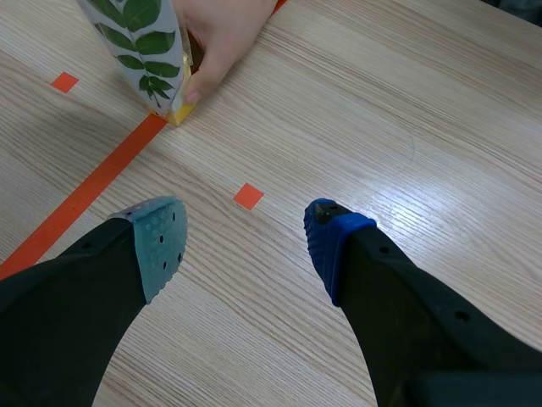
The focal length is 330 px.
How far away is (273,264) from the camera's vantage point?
10.77 inches

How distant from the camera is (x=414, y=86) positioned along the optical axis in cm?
36.2

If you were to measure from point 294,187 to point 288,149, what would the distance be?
0.04 meters

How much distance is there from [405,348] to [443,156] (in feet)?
0.96

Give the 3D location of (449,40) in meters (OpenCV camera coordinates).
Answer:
(0.209, -0.195, 0.395)

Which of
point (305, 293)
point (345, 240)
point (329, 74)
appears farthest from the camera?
point (329, 74)

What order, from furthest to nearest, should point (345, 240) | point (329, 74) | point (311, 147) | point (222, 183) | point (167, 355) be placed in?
point (329, 74) → point (311, 147) → point (222, 183) → point (167, 355) → point (345, 240)

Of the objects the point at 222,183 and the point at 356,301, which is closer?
the point at 356,301

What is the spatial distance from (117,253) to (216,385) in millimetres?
178

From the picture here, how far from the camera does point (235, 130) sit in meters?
0.32

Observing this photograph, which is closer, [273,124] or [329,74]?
[273,124]

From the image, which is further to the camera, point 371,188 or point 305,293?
point 371,188

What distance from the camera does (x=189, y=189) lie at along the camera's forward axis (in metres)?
0.29

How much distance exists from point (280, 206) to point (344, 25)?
0.800 ft

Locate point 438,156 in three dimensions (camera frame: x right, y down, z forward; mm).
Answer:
(162, -46, 329)

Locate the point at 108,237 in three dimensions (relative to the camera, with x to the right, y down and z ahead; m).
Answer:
(-0.051, 0.011, 0.100)

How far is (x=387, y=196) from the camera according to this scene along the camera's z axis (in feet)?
1.01

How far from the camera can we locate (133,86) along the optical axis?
0.27 metres

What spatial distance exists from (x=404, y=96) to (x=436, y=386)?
1.166 ft

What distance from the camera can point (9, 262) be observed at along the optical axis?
254 mm

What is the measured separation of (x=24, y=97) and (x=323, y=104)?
11.36 inches

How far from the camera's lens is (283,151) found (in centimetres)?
31.5

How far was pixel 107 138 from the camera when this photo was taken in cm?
30.3
